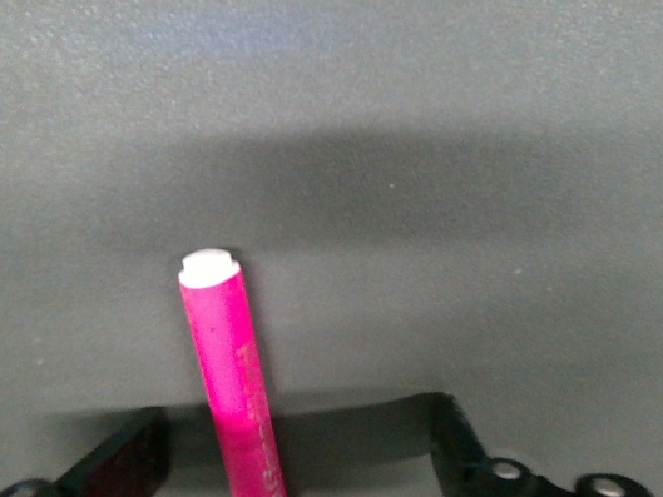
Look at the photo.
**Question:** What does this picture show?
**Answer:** It shows a pink marker-like object with a white end on a grey surface, with black gripper fingers at the bottom edge.

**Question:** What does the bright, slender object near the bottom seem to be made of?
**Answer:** It looks like plastic.

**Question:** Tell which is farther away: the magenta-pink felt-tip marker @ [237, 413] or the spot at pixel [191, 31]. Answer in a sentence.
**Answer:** I'd go with the magenta-pink felt-tip marker @ [237, 413].

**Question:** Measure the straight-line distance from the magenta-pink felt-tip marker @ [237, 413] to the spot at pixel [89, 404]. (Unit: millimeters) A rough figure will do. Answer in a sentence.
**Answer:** It's about 41 millimeters.

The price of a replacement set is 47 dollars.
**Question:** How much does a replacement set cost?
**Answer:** 47 dollars

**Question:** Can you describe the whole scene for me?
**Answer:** A bright pink marker-like stick with a white end lies against a plain, speckled grey surface. Black gripper parts with metal fasteners poke in along the bottom edge. Soft, dark shadows fall across the grey background.

